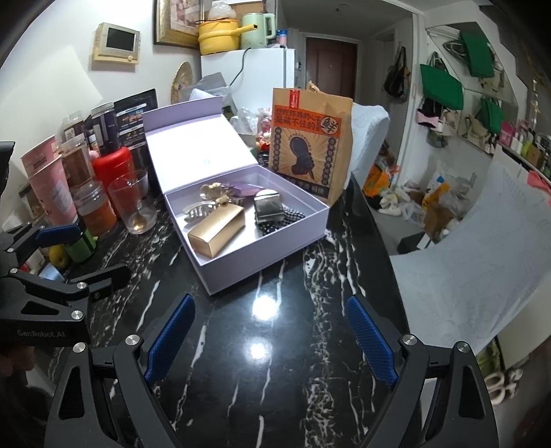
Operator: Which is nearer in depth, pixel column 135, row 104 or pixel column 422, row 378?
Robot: Measured from the camera, the closer of pixel column 135, row 104 and pixel column 422, row 378 is pixel column 422, row 378.
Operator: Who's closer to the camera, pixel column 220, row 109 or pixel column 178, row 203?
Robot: Looking at pixel column 220, row 109 and pixel column 178, row 203, the camera sits closer to pixel column 178, row 203.
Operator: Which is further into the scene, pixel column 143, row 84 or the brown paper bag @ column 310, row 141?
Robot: Between pixel column 143, row 84 and the brown paper bag @ column 310, row 141, the one lying at greater depth is pixel column 143, row 84.
